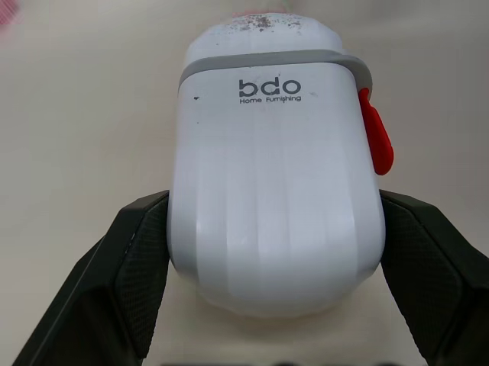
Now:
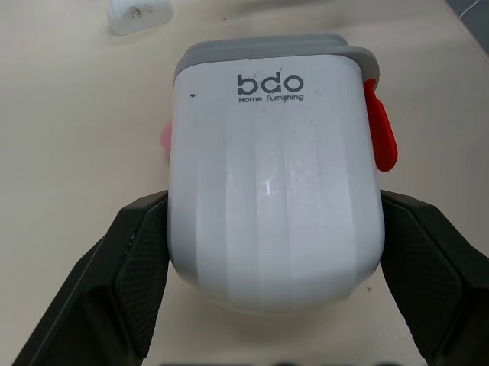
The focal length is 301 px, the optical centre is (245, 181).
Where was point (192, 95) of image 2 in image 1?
moved
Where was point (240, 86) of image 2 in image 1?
moved
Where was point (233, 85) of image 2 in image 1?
moved
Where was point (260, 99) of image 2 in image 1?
moved
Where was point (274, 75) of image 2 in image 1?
moved
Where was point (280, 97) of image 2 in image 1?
moved
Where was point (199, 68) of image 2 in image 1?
moved
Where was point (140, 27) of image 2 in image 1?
out of view
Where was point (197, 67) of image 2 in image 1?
moved
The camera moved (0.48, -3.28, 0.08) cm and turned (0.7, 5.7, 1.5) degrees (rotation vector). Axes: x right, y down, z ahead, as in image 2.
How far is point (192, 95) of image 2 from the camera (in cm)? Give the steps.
Same point in image 1: it moved, so can't triangulate
Estimated depth ≈ 9.2 cm
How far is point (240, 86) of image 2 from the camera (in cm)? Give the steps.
Same point in image 1: it moved, so can't triangulate
Estimated depth ≈ 8.9 cm
